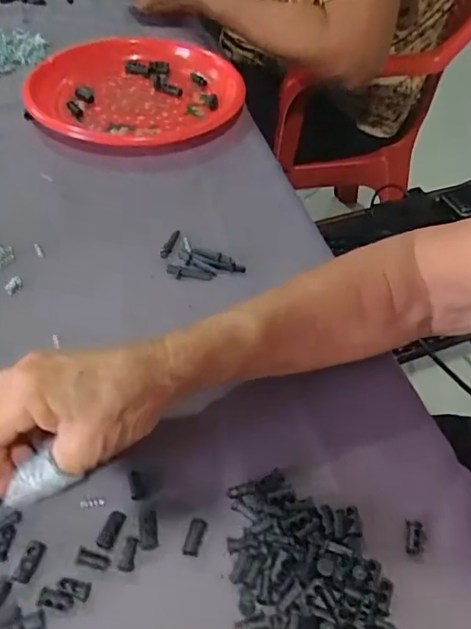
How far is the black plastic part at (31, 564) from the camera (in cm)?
27.8
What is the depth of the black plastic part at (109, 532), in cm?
29.4
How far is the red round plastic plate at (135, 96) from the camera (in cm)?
59.9
